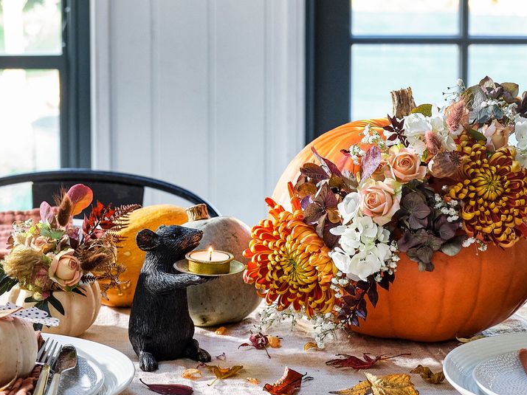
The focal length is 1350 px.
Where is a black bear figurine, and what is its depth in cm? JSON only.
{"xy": [164, 299], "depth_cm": 142.3}
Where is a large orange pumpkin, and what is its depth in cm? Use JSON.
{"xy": [452, 278], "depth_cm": 147.0}
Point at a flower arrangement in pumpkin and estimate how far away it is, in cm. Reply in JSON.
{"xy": [403, 202], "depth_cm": 139.4}
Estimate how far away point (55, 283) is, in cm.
147.0
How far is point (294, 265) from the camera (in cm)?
141.9
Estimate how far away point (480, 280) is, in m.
1.475
